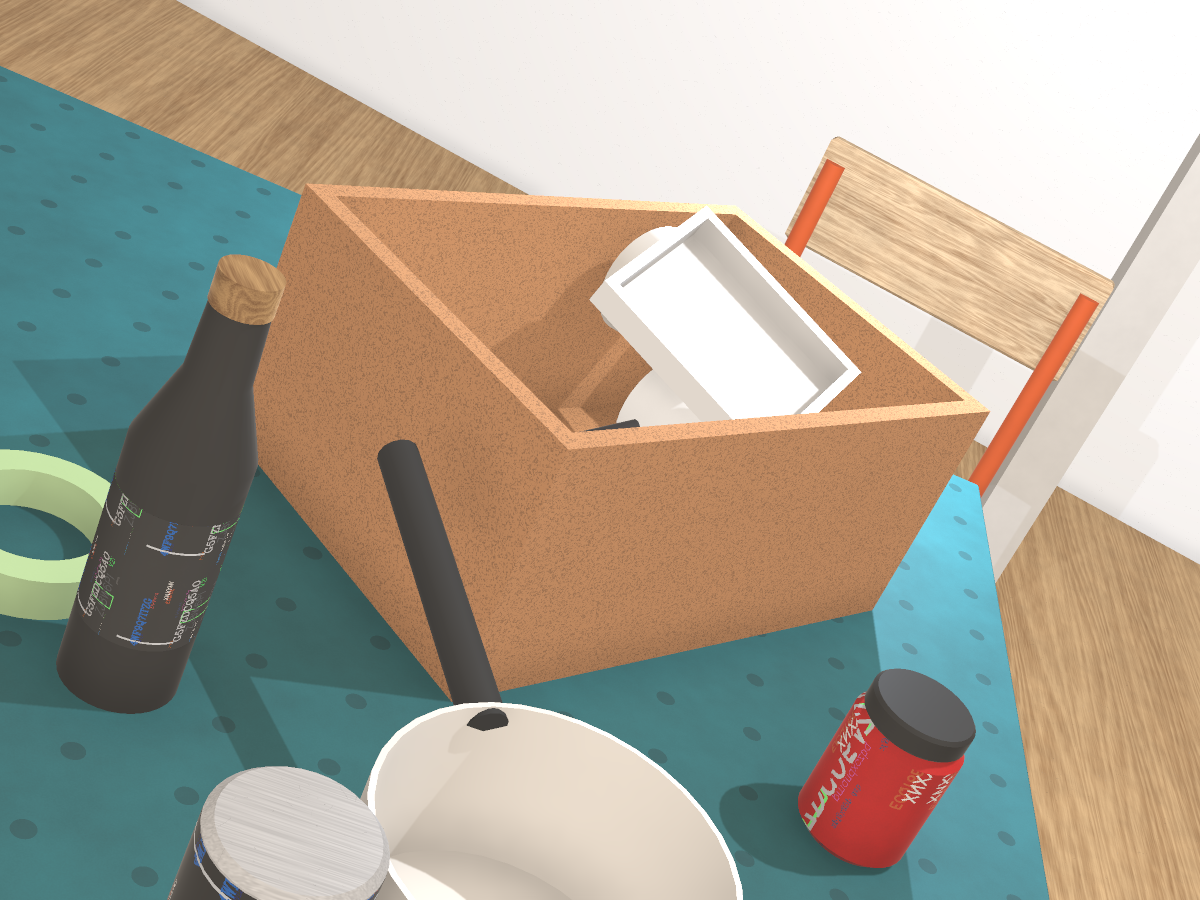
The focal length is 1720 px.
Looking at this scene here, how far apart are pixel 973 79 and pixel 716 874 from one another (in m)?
3.126

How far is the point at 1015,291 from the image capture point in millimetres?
2295

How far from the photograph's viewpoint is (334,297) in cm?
98.2

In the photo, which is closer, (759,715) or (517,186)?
(759,715)

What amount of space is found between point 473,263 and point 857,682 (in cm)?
36.6

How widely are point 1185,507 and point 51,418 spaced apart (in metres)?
3.223

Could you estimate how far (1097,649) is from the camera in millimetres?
3287

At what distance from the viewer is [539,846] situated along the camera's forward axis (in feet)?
2.725

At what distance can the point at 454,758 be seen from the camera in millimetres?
793

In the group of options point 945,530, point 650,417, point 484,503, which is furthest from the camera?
point 945,530

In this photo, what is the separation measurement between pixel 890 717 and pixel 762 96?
3055mm

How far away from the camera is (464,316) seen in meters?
1.131

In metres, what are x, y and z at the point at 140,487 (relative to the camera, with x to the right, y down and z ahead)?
(-0.204, 0.017, 0.766)

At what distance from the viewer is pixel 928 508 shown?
1.152 metres

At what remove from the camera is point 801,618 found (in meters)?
1.136

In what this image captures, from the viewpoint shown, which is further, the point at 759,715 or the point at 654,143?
the point at 654,143

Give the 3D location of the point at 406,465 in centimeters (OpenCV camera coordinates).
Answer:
(-9.8, 0.8, 87.6)
